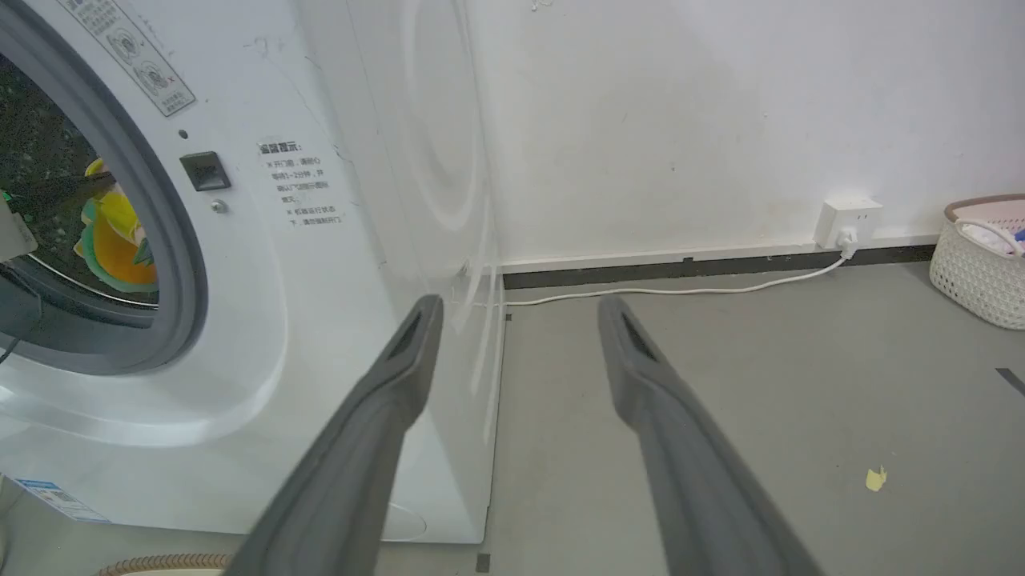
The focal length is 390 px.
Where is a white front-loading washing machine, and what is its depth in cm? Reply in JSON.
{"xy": [261, 122], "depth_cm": 19.1}
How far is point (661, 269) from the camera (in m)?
0.841
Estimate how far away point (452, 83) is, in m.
0.462
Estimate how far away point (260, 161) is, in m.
0.202
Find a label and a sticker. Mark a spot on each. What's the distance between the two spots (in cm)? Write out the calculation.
Label: at (293, 165), depth ~ 20.3 cm
Sticker: at (169, 89), depth ~ 20.3 cm
Gap in the image plane ~ 8.1 cm
Depth gap = 20.3 - 20.3 = 0.0 cm
Straight-line distance = sqrt(gap in the image plane**2 + depth gap**2) = sqrt(8.1**2 + 0.0**2) = 8.1 cm
